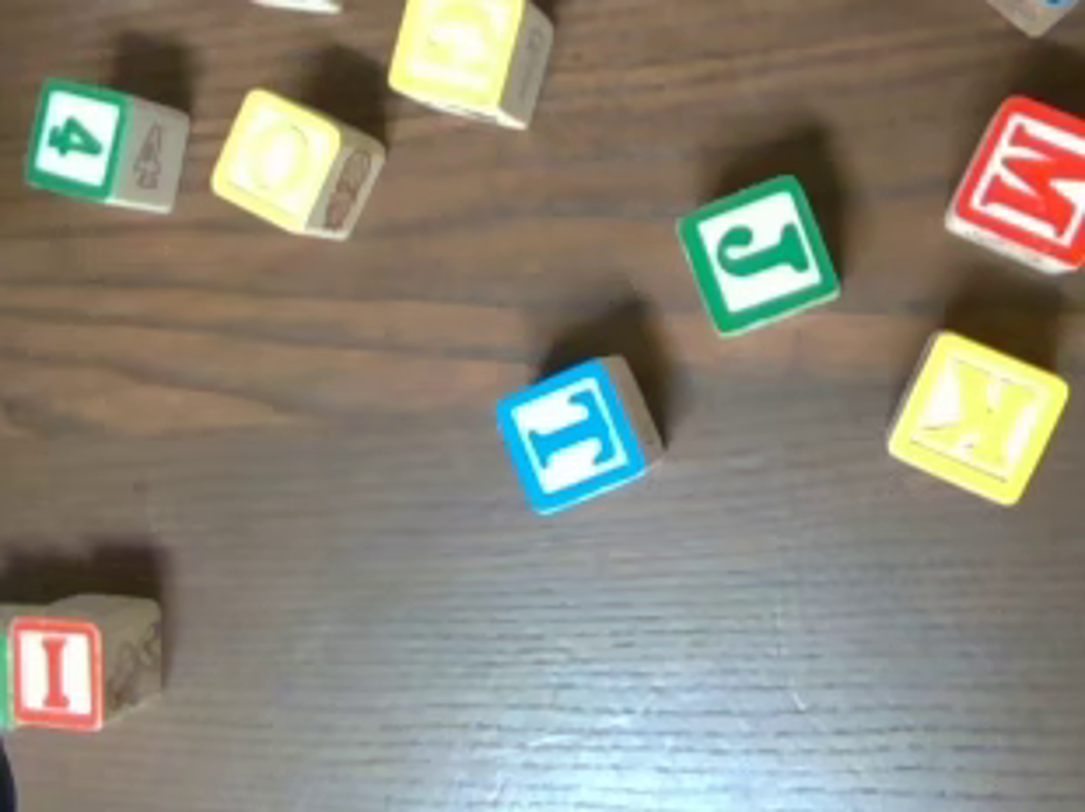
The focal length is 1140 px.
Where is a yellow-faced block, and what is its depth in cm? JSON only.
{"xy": [985, 400], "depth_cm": 25.1}
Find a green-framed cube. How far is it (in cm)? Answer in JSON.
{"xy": [757, 257], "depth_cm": 26.4}
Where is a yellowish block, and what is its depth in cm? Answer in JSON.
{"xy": [470, 61], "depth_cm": 28.2}
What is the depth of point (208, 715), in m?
0.338
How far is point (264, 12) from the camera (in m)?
0.331
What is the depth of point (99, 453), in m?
0.348
